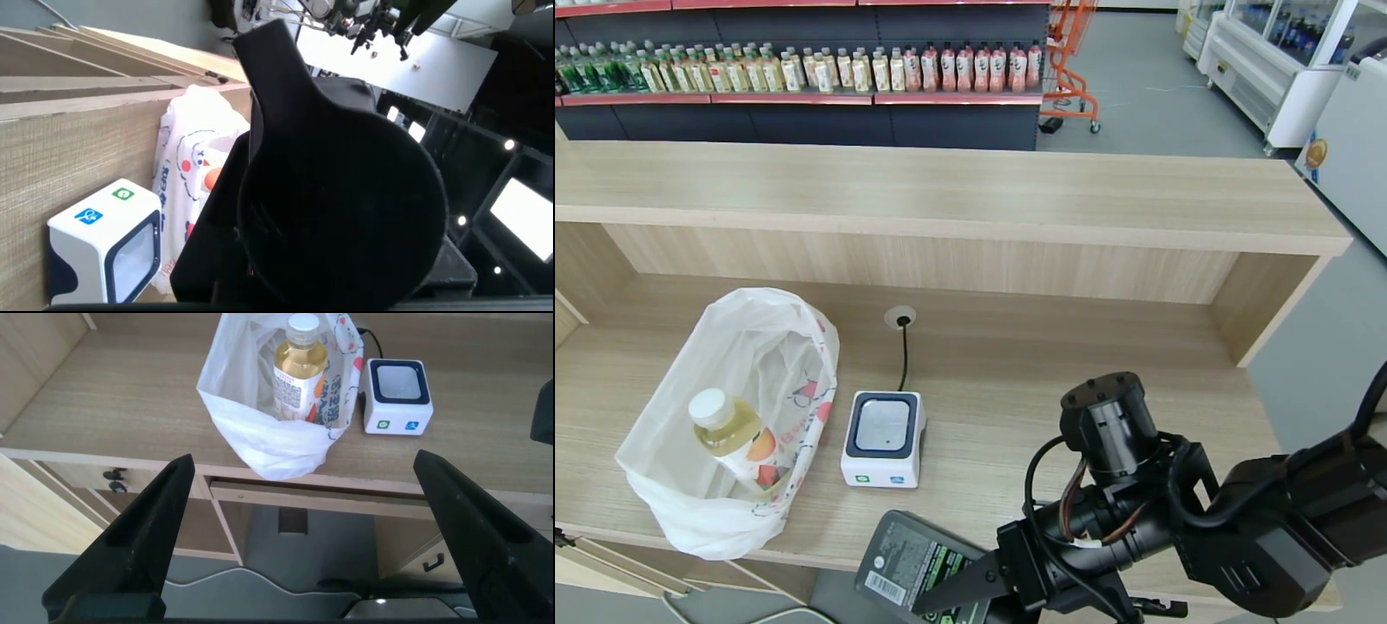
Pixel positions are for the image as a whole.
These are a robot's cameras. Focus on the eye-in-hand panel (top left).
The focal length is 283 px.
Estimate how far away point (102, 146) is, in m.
0.278
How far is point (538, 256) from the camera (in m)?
2.441
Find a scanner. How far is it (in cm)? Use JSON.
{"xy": [103, 246], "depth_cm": 24.0}
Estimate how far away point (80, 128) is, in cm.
24.3
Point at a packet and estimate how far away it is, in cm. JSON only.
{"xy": [183, 162], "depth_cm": 34.9}
